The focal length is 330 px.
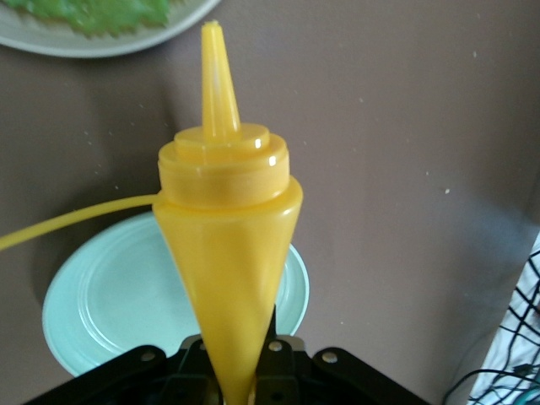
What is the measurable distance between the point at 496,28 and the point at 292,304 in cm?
27.8

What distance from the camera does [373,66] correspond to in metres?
0.24

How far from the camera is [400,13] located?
22.4 centimetres

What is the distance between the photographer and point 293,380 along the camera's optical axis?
9.4 cm

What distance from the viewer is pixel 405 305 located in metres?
0.38

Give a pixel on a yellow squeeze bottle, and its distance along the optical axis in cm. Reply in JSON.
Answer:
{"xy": [227, 244], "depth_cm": 10.3}

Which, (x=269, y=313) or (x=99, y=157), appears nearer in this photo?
(x=269, y=313)

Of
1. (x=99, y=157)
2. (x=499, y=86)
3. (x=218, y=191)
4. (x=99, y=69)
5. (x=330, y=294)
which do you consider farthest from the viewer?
(x=330, y=294)

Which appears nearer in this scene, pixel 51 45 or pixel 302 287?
pixel 51 45

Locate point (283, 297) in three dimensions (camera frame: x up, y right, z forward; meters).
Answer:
(-0.085, 0.011, 0.297)

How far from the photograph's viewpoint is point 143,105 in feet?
0.67

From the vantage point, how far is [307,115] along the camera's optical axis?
0.24 m

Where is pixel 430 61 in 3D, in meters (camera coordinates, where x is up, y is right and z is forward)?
(0.109, 0.121, 0.248)

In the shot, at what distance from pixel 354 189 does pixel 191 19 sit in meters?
0.18

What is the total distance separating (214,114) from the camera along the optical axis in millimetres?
188

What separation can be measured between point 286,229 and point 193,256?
33 millimetres

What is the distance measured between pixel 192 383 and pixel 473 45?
0.30m

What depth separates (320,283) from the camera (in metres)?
0.33
